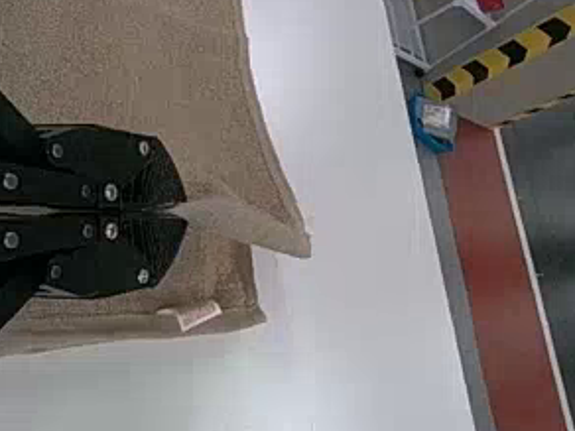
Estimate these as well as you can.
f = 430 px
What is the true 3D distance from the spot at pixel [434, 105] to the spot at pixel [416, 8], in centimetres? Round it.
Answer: 67 centimetres
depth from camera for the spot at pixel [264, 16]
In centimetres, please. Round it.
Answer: 40 centimetres
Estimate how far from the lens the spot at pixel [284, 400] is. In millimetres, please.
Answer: 308 millimetres
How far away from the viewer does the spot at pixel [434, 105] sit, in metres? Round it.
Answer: 2.05 metres
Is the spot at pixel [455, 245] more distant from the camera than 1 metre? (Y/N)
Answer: Y
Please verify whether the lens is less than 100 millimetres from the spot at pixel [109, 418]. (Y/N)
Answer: N
